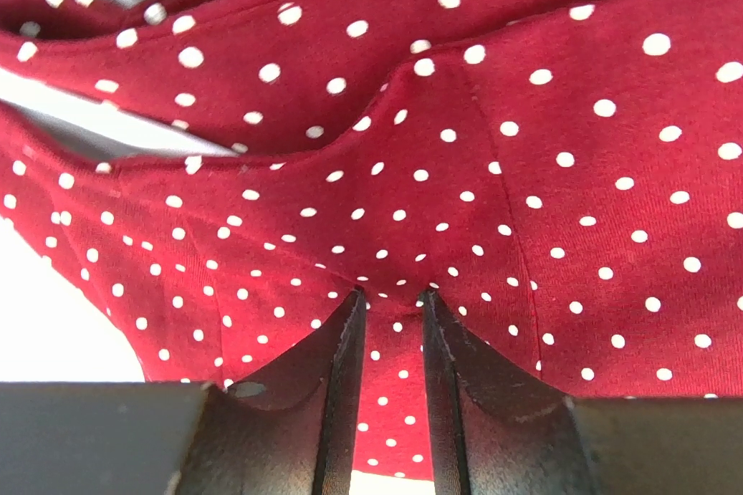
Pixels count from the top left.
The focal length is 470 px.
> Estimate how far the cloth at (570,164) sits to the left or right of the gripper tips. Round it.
2 inches to the right
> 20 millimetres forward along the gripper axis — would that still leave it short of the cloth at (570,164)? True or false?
false
